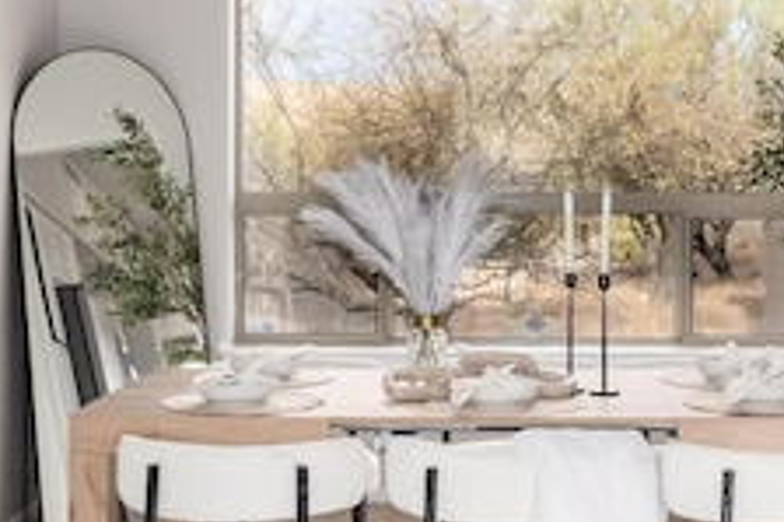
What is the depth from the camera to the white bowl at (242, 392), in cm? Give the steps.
Opposite edges: (194, 386), (281, 389)
Actual span across the view ≈ 19.9 cm
Span in pixels = √((281 − 194)² + (389 − 386)²) = 87 px
Focal length ≈ 1600 px
Depth = focal length × actual span / span in pixels = 1600 × 19.9 / 87 = 366.0 cm
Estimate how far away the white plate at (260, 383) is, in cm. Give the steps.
Opposite edges: (194, 385), (325, 382)
Actual span across the view ≈ 32.7 cm
Span in pixels = √((325 − 194)² + (385 − 382)²) = 131 px
Depth = focal length × actual span / span in pixels = 1600 × 32.7 / 131 = 399.4 cm
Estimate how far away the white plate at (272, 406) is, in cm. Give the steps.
Opposite edges: (161, 403), (321, 403)
Actual span across the view ≈ 36.6 cm
Span in pixels = 321 − 161 = 160 px
Depth = focal length × actual span / span in pixels = 1600 × 36.6 / 160 = 366.0 cm
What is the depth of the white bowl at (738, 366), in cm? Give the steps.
Opposite edges: (701, 379), (771, 356)
Actual span across the view ≈ 18.3 cm
Span in pixels = √((771 − 701)² + (379 − 356)²) = 74 px
Depth = focal length × actual span / span in pixels = 1600 × 18.3 / 74 = 395.7 cm
